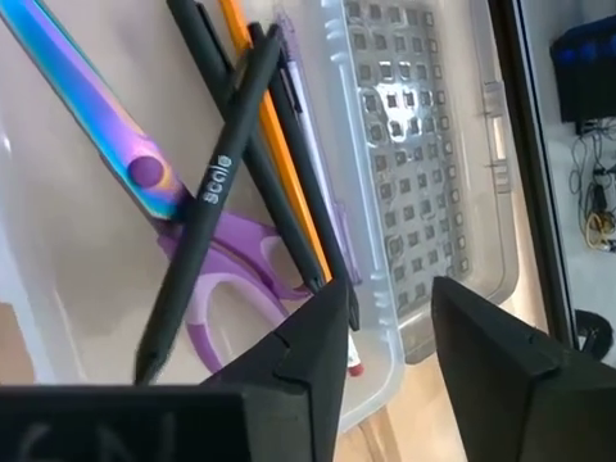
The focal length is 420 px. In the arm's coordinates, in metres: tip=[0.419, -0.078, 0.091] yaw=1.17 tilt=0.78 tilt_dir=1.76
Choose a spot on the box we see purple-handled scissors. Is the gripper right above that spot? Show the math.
Box we see purple-handled scissors: pixel (231, 267)
Where the gripper would land: (261, 282)
Offset right in the picture ≈ -0.013 m
Offset up in the picture ≈ 0.006 m
Picture right, in the arm's axes = (cos(yaw), sin(yaw)) = (cos(1.17), sin(1.17)) = (0.390, 0.921)
Picture up, in the arm's axes = (-sin(yaw), cos(yaw)) = (-0.921, 0.390)
Move = offset right * picture right + offset up * picture up = -0.013 * (0.390, 0.921) + 0.006 * (-0.921, 0.390) = (-0.011, -0.010) m
Target = tip + move = (0.419, -0.078) + (-0.011, -0.010) = (0.408, -0.088) m
Length of the move = sqrt((-0.011)^2 + (-0.010)^2) = 0.015 m
Lined up (within 0.02 m)? 0.015 < 0.02, so yes
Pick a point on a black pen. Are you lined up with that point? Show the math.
Black pen: pixel (214, 193)
Where the gripper would land: (261, 282)
Offset right in the picture ≈ -0.025 m
Offset up in the picture ≈ 0.033 m
Picture right, in the arm's axes = (cos(yaw), sin(yaw)) = (cos(1.17), sin(1.17)) = (0.390, 0.921)
Picture up, in the arm's axes = (-sin(yaw), cos(yaw)) = (-0.921, 0.390)
Move = offset right * picture right + offset up * picture up = -0.025 * (0.390, 0.921) + 0.033 * (-0.921, 0.390) = (-0.040, -0.010) m
Target = tip + move = (0.419, -0.078) + (-0.040, -0.010) = (0.379, -0.088) m
Length of the move = sqrt((-0.040)^2 + (-0.010)^2) = 0.041 m
Lined up (within 0.02 m)? 0.041 >= 0.02, so no
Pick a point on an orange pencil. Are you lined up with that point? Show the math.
Orange pencil: pixel (272, 141)
Where the gripper would land: (261, 282)
Offset right in the picture ≈ 0.005 m
Offset up in the picture ≈ 0.059 m
Picture right, in the arm's axes = (cos(yaw), sin(yaw)) = (cos(1.17), sin(1.17)) = (0.390, 0.921)
Picture up, in the arm's axes = (-sin(yaw), cos(yaw)) = (-0.921, 0.390)
Move = offset right * picture right + offset up * picture up = 0.005 * (0.390, 0.921) + 0.059 * (-0.921, 0.390) = (-0.052, 0.028) m
Target = tip + move = (0.419, -0.078) + (-0.052, 0.028) = (0.367, -0.050) m
Length of the move = sqrt((-0.052)^2 + 0.028^2) = 0.059 m
Lined up (within 0.02 m)? 0.059 >= 0.02, so no
